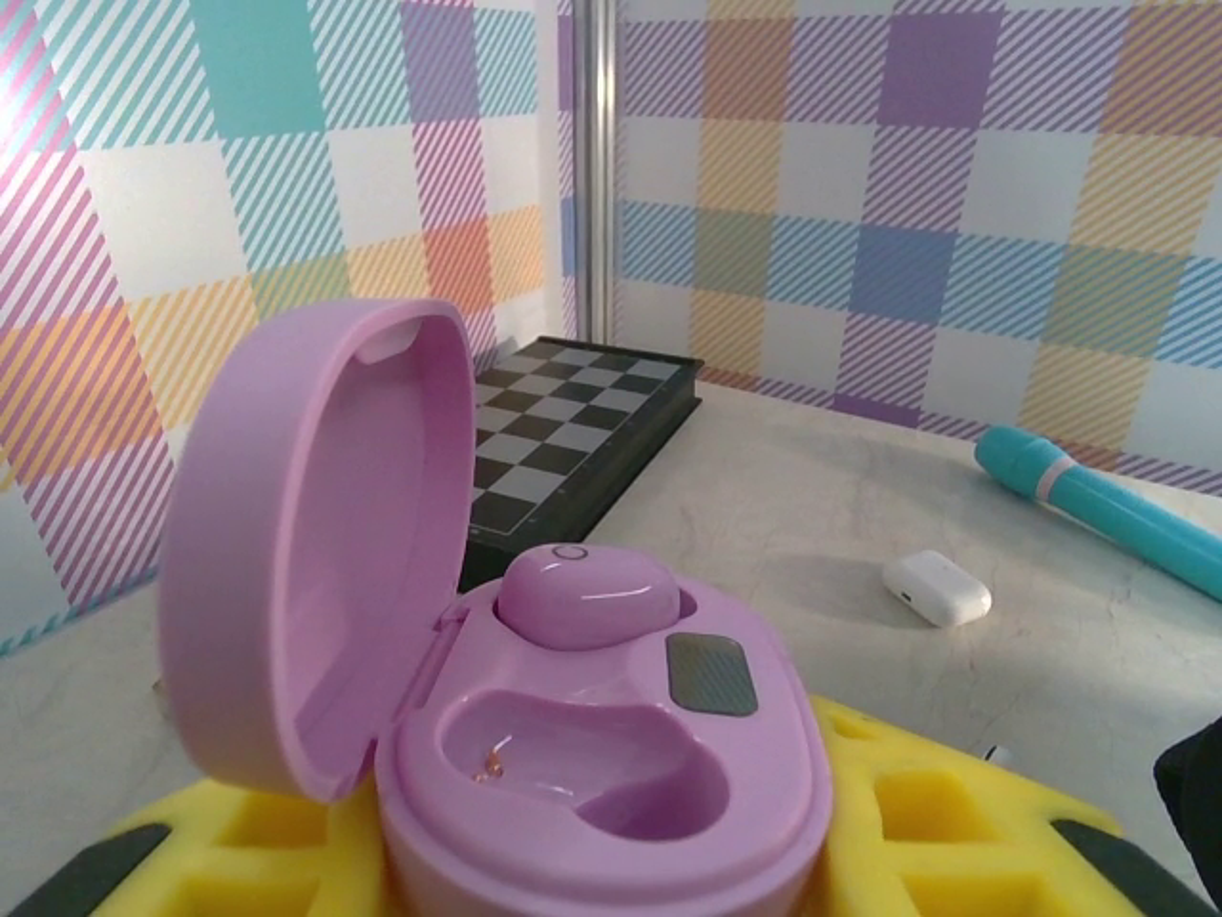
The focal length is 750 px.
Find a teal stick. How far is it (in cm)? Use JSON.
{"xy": [1108, 505], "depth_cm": 51.2}
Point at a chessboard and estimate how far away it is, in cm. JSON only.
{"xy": [575, 423], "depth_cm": 59.8}
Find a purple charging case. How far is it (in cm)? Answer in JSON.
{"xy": [480, 841], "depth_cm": 5.3}
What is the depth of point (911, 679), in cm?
40.4
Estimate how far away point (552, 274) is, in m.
0.843
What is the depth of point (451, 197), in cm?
68.1
